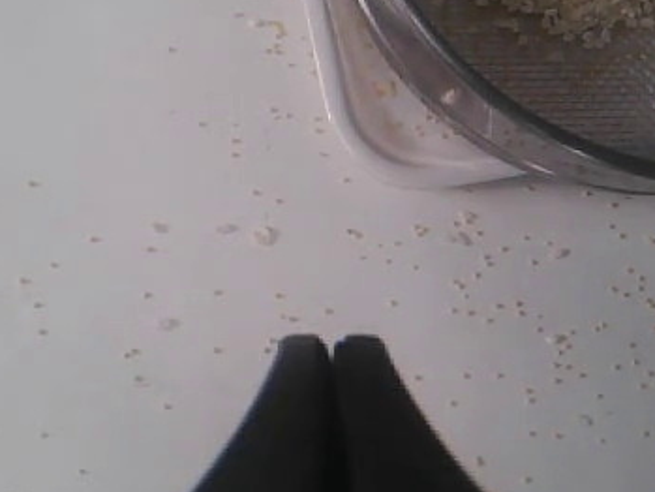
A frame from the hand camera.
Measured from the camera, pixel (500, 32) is 298 mm away.
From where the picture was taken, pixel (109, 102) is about 290 mm away.
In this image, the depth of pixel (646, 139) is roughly 306 mm.
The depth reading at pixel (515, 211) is 308 mm.
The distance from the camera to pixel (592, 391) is 310 mm.
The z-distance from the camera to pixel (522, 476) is 303 mm.
